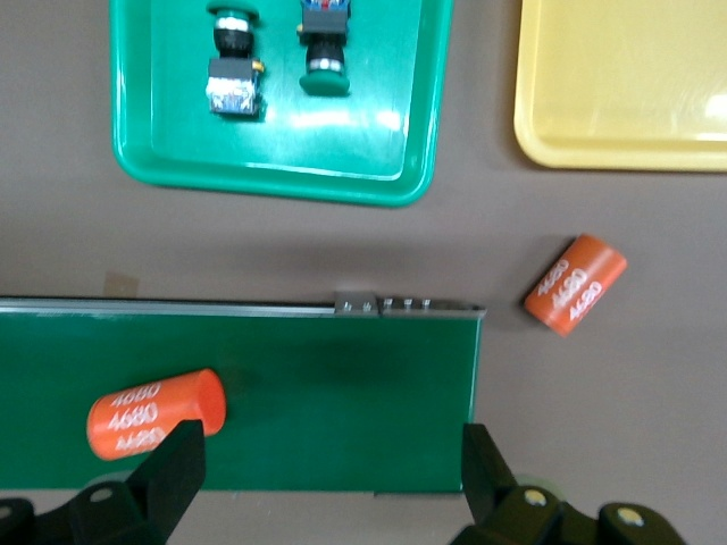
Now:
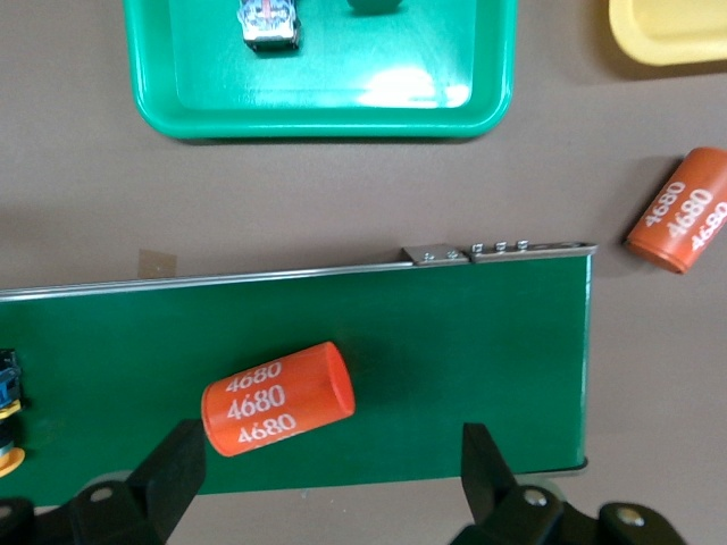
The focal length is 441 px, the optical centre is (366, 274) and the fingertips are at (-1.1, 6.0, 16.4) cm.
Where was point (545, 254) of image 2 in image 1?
[441, 316]
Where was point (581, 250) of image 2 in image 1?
[472, 314]
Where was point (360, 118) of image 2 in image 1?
[305, 182]
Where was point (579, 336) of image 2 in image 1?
[467, 384]
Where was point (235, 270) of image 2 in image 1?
[186, 297]
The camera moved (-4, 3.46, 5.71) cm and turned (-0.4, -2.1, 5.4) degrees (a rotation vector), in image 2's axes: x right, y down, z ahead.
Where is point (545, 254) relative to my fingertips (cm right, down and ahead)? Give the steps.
In image 1: (441, 316)
Lens distortion: small
With the camera's turn undone = (441, 316) rotated by (0.4, 2.1, -5.4) degrees = (461, 305)
Shift in x = 461 - 545 = -84 px
Pixels from centre = 461 - 366 = 95 px
Depth = (focal length × move right - pixels from centre × move ahead) / shift = (441 × (-4) - 95 × 5.71) / (-84) = (-1764 - 542.45) / (-84) = -2306.45 / (-84) = 27.5 cm
Right of the camera = (x - centre x) × depth / focal length = (545 - 366) × 27.5 / 441 = 11.2 cm
Down from the camera = (y - centre y) × depth / focal length = (254 - 274) × 27.5 / 441 = -1.2 cm
From the fingertips = (right, down, depth) - fingertips = (11.2, -1.2, 27.5) - (-1.1, 6.0, 16.4) = (12.3, -7.2, 11.1) cm
Would closing now pinch that exact spot? no
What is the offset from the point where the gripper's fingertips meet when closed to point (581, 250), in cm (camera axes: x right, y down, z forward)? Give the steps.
In image 1: (472, 314)
Lens distortion: small
With the camera's turn undone = (472, 314) rotated by (0.4, 2.1, -5.4) degrees = (492, 300)
Shift in x = 492 - 581 = -89 px
Pixels from centre = 492 - 366 = 126 px
Depth = (focal length × move right - pixels from centre × move ahead) / shift = (441 × (-4) - 126 × 5.71) / (-89) = (-1764 - 719.46) / (-89) = -2483.46 / (-89) = 27.9 cm
Right of the camera = (x - centre x) × depth / focal length = (581 - 366) × 27.9 / 441 = 13.6 cm
Down from the camera = (y - centre y) × depth / focal length = (250 - 274) × 27.9 / 441 = -1.5 cm
From the fingertips = (right, down, depth) - fingertips = (13.6, -1.5, 27.9) - (-1.1, 6.0, 16.4) = (14.7, -7.5, 11.5) cm
Would closing now pinch that exact spot? no
